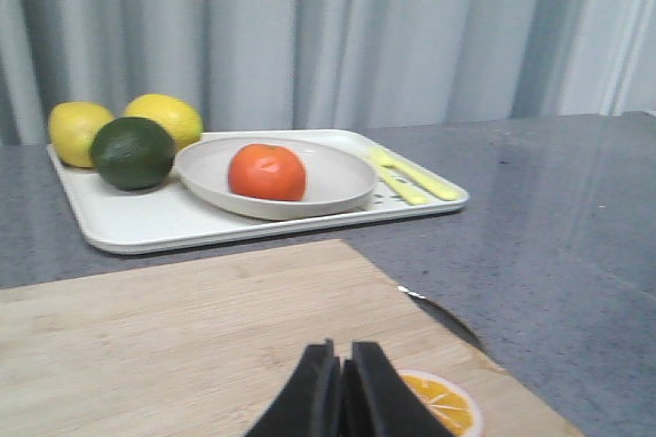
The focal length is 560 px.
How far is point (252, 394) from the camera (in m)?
0.28
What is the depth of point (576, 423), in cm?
31.3
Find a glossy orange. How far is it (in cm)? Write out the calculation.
Position in the image: (267, 172)
Edges: (230, 167), (306, 176)
Span in the image = sqrt((306 - 230)^2 + (176 - 167)^2) = 77 px
Physical span ≈ 6.6 cm
Distance from the camera = focal length * physical span / span in the image = 560 * 6.6 / 77 = 48.0 cm
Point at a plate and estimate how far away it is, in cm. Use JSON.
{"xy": [341, 180], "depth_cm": 60.8}
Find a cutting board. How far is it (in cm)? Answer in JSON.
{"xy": [119, 380], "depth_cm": 28.3}
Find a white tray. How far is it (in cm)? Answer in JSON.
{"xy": [165, 217], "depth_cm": 48.1}
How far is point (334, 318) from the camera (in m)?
0.35
